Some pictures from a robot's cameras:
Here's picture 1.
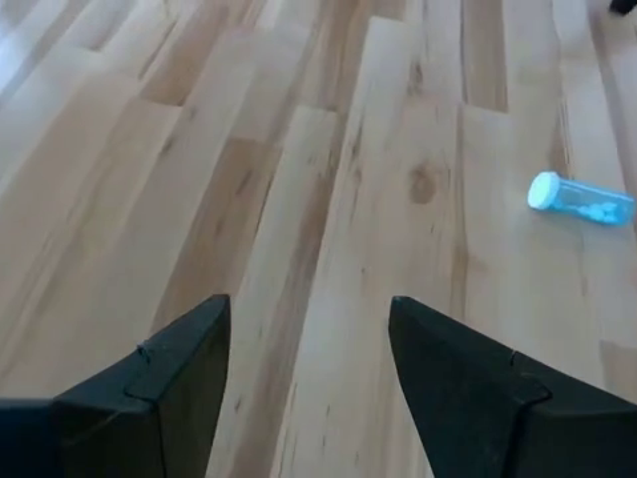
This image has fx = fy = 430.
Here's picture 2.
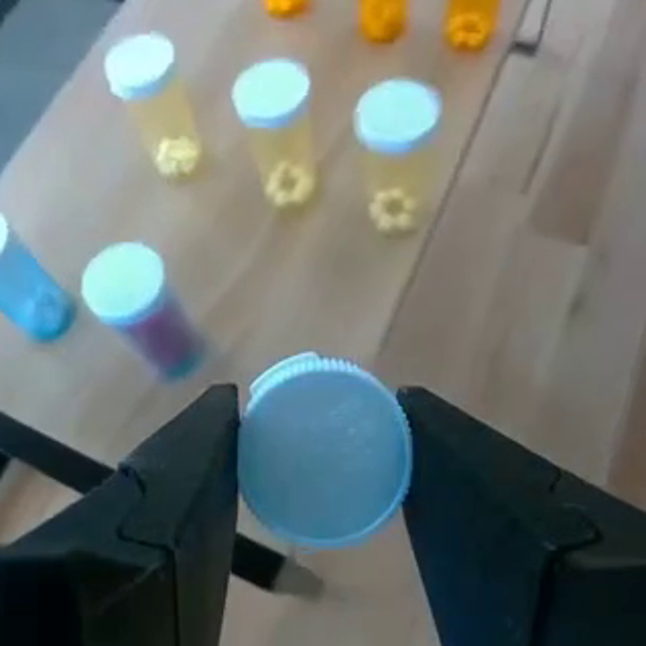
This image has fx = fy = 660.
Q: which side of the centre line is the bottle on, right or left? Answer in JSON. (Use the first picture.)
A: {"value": "right"}
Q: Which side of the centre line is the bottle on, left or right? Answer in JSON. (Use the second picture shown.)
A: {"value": "left"}
